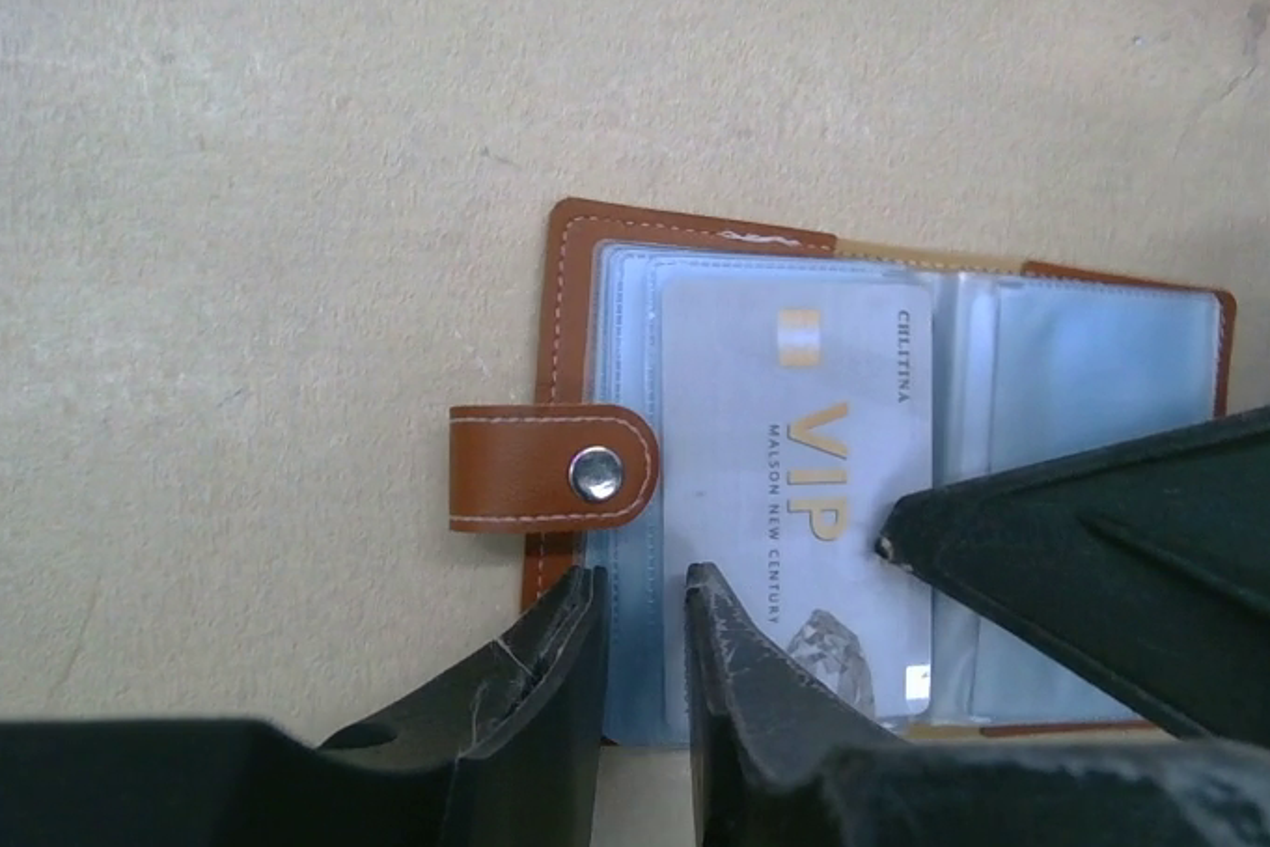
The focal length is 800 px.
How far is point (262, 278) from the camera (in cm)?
14.0
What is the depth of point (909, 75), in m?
0.170
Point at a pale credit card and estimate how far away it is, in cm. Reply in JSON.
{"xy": [799, 357], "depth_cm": 15.3}
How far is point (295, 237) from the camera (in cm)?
14.1
